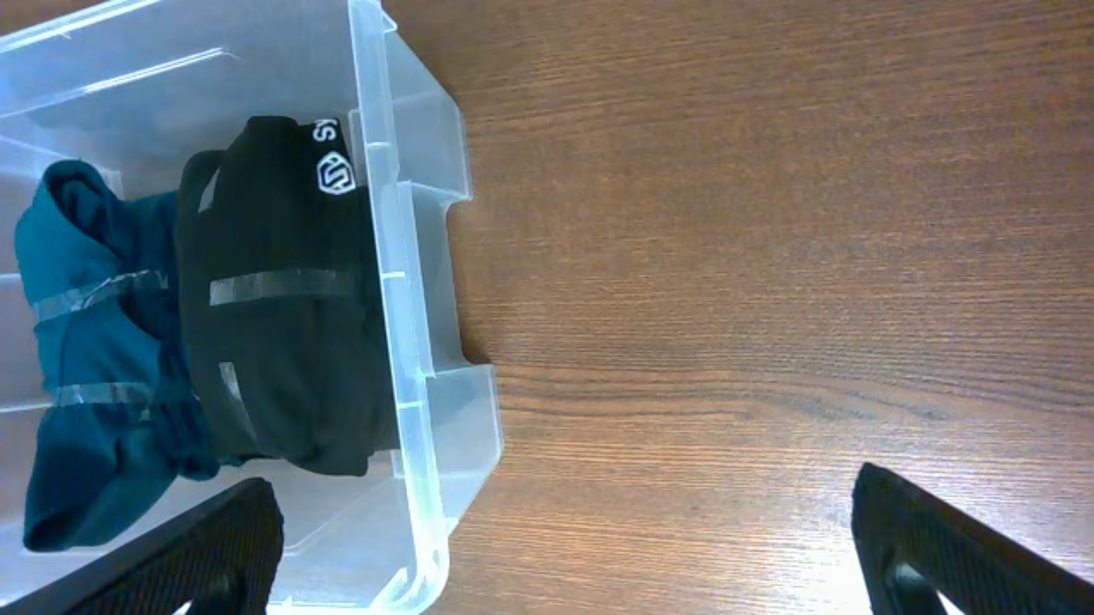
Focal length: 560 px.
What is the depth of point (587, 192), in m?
0.333
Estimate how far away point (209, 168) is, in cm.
29.9
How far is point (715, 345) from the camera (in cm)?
31.7
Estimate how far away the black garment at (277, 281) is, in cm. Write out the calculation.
True span ≈ 18.5 cm
Edges: (258, 117), (300, 465)
Span in pixels = √((300 − 258)² + (465 − 117)²) = 351 px
Distance = focal length × true span ÷ span in pixels = 560 × 18.5 ÷ 351 = 29.5 cm
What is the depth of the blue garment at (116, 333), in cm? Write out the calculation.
True span ≈ 19.9 cm
Edges: (112, 194), (122, 530)
Span in pixels = √((122 − 112)² + (530 − 194)²) = 336 px
Distance = focal length × true span ÷ span in pixels = 560 × 19.9 ÷ 336 = 33.2 cm
